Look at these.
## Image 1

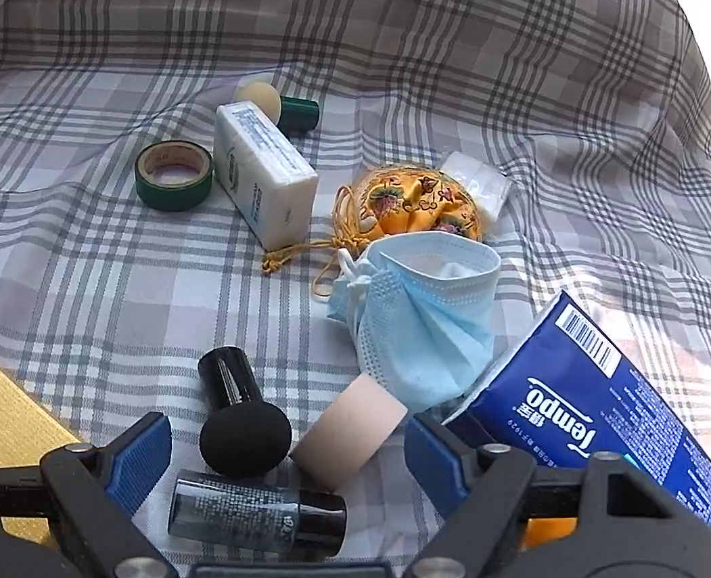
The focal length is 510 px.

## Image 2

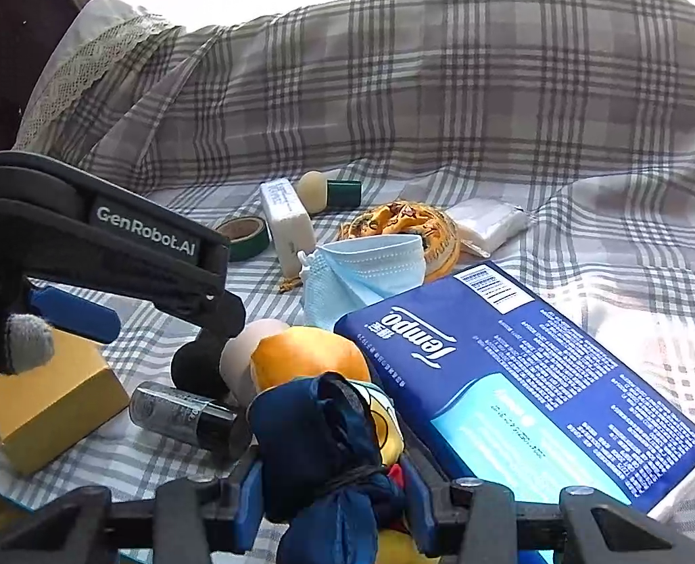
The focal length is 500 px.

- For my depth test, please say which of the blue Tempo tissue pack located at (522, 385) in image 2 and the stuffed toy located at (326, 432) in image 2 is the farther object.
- The blue Tempo tissue pack.
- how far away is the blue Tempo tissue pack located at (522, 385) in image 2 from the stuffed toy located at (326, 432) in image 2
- 4 inches.
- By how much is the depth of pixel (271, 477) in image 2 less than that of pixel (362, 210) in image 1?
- 6 inches.
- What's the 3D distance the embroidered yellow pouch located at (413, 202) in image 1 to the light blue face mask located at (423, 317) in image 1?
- 3 inches.
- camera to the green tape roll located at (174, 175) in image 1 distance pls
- 12 inches.
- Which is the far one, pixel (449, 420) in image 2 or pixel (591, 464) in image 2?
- Pixel (449, 420) in image 2.
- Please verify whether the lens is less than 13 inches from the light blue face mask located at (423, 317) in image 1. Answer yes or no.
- Yes.
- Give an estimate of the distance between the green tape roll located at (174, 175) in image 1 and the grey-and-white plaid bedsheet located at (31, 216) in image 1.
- 4 inches.
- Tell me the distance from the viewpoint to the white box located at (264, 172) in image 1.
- 10 inches.
